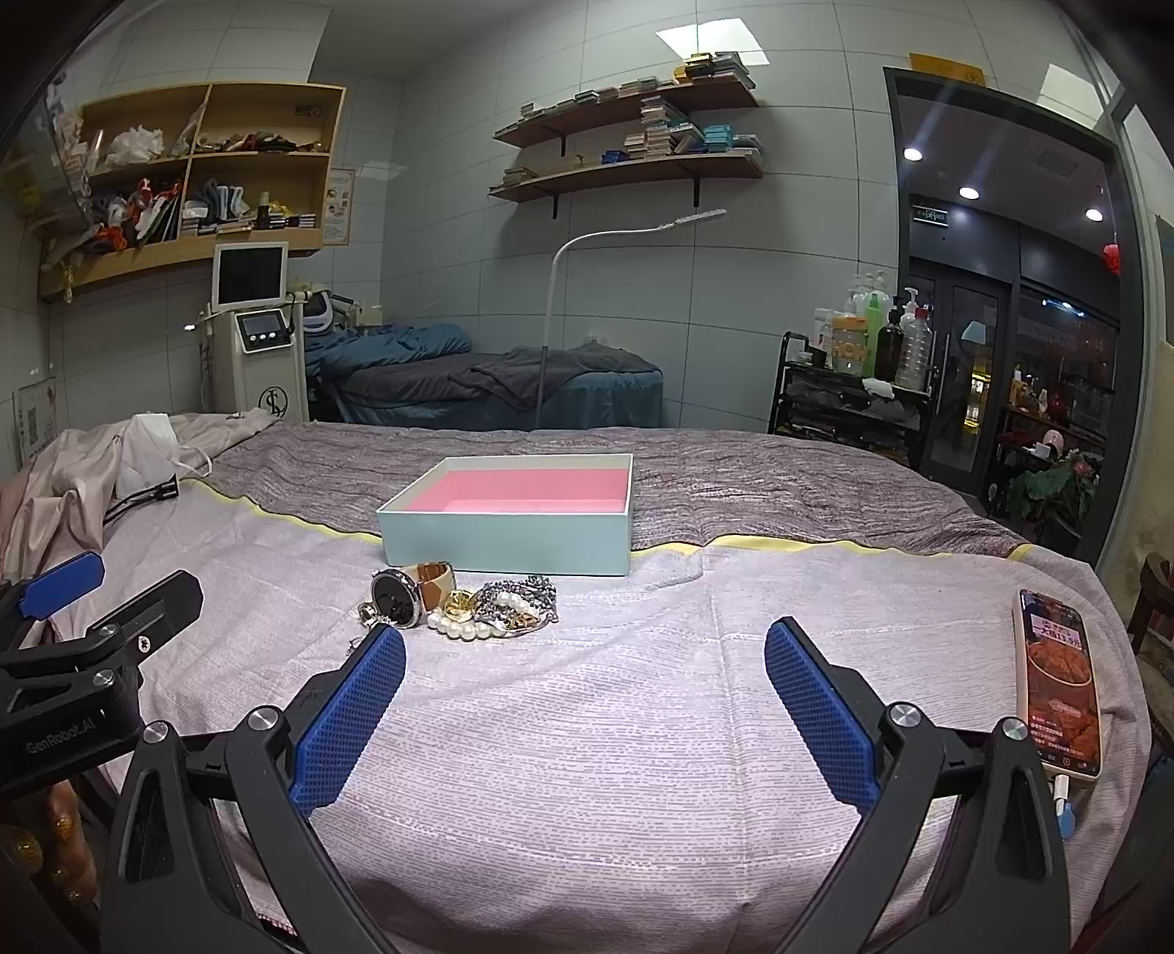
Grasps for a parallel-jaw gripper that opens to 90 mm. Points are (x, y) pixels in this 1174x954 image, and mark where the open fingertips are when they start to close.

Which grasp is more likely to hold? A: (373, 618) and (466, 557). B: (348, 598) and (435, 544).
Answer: A

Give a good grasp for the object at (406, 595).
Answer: [[369, 586], [447, 607]]

